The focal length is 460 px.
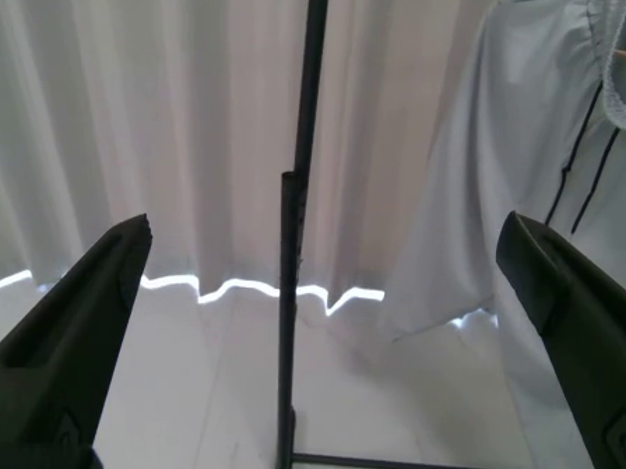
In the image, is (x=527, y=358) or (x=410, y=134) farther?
(x=410, y=134)

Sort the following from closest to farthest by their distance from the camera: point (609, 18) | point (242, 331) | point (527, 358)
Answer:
1. point (609, 18)
2. point (527, 358)
3. point (242, 331)

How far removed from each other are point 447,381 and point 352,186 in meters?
0.614

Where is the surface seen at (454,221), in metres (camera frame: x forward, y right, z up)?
(0.726, 0.222, 0.020)

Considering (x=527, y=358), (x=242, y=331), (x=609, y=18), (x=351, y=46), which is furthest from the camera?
(x=242, y=331)

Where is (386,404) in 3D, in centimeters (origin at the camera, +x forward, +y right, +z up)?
(120.4, 19.4, -45.2)

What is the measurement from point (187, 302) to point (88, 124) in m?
0.627

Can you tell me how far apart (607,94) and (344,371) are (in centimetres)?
97.7

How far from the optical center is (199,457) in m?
1.038

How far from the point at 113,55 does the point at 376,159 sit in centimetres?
76.2

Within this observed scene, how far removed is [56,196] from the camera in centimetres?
135.6

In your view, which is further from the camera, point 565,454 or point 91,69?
point 91,69

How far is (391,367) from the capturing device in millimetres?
1310

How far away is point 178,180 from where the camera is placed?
1.380 metres

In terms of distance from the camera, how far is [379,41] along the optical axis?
3.705ft

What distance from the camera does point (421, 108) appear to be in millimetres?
1221

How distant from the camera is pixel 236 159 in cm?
133.8

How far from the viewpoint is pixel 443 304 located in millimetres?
806

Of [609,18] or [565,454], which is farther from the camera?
[565,454]

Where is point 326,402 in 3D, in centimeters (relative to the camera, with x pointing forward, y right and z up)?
(119.4, 3.4, -44.8)

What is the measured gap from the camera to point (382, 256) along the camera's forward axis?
59.32 inches

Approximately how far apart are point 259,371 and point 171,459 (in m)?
0.328

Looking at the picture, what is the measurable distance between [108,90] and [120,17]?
0.198 m
